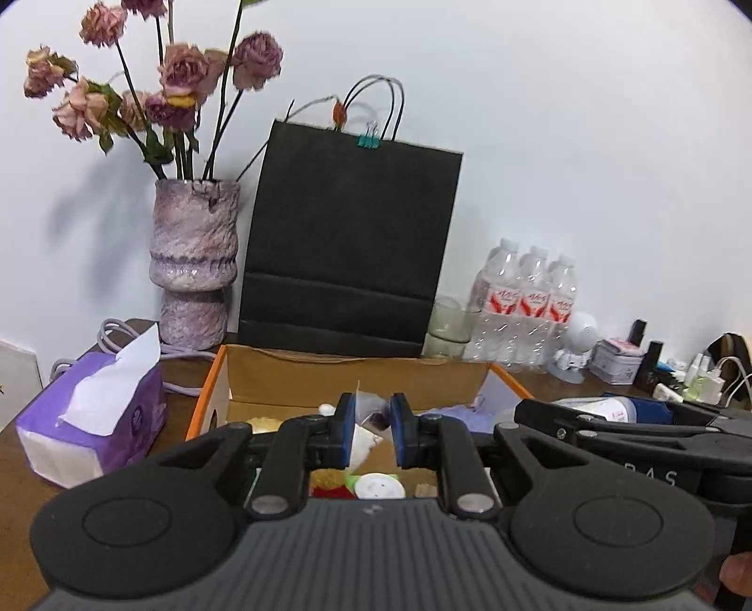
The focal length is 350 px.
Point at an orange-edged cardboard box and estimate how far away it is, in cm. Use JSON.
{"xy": [249, 382], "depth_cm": 36.7}
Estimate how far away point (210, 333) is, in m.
0.466
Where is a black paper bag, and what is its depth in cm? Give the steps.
Position in the image: (351, 223)
Edge pixels: (250, 230), (441, 264)
Size in pixels = sqrt((441 - 250)^2 + (264 - 230)^2) = 194 px
Real size ≈ 24.8 cm
Distance from the camera = focal length * real size / size in pixels = 350 * 24.8 / 194 = 44.7 cm
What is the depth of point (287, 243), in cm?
42.5
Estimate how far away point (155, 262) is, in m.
0.406
